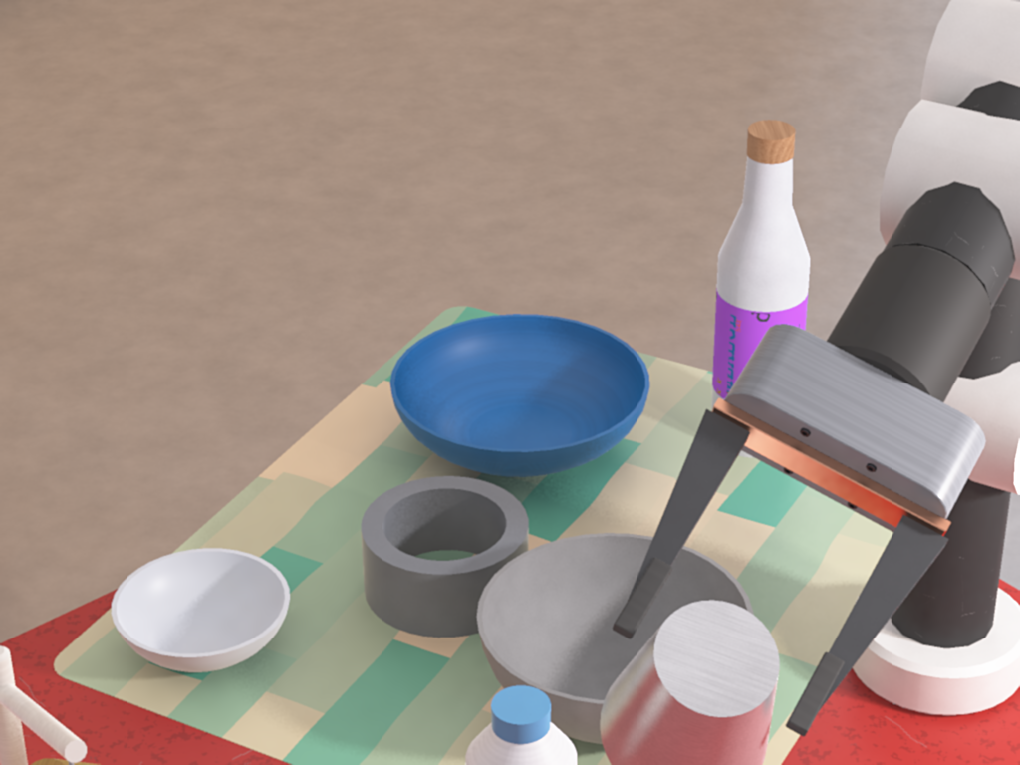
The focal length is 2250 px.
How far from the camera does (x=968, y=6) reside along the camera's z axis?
1.161m

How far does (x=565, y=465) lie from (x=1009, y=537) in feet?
3.938

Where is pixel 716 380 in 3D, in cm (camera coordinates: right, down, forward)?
(13.9, -0.2, 151.6)

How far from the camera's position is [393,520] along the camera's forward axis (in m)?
1.405

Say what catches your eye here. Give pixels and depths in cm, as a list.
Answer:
- cup [695, 692]: 93.9 cm

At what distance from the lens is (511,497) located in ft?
4.612

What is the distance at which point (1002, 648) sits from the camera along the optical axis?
1.296 metres

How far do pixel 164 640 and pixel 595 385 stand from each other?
37.8cm

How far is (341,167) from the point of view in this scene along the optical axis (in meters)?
3.338

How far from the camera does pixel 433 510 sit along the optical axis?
142.3cm

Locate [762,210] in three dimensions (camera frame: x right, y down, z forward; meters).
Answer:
(0.162, -0.110, 1.442)

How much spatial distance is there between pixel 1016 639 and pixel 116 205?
2.160 m

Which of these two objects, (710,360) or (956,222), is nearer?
(956,222)

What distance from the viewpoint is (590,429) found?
154.8 centimetres

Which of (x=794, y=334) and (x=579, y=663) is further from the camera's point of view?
(x=579, y=663)

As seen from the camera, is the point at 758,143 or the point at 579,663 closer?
the point at 579,663

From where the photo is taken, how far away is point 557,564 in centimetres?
134.4

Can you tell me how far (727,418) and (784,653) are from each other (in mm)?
338
